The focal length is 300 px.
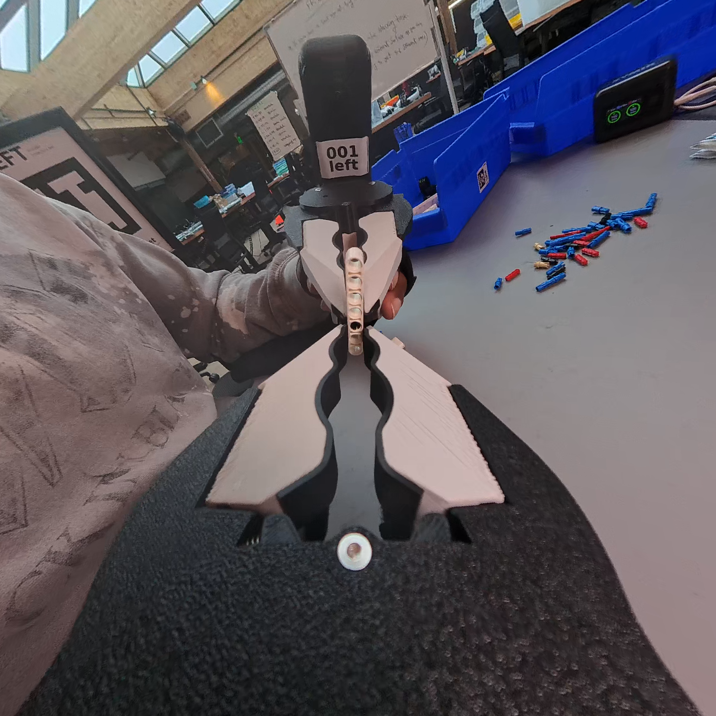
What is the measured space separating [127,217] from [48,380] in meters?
0.612

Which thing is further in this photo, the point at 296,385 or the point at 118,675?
the point at 296,385

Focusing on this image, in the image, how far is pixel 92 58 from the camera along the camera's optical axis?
13.041 ft

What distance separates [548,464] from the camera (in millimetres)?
161

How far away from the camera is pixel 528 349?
221 millimetres

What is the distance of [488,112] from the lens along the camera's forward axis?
42.2 centimetres

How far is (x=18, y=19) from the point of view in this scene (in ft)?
12.481

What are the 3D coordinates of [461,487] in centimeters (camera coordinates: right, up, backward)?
(2.3, -2.9, -6.6)

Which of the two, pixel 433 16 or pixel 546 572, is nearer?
pixel 546 572

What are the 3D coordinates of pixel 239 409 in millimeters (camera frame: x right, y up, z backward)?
(-34, -15, -86)

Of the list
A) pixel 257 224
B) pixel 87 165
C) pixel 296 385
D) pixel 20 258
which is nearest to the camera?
pixel 296 385

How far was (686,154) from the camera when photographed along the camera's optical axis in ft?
0.985

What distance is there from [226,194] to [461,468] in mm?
5404

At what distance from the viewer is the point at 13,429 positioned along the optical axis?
7.47 inches

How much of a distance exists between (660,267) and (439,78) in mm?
3709

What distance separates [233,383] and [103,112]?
23.552 feet

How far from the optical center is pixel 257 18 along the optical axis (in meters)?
4.877

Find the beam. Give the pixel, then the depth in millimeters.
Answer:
(354, 286), 132 millimeters
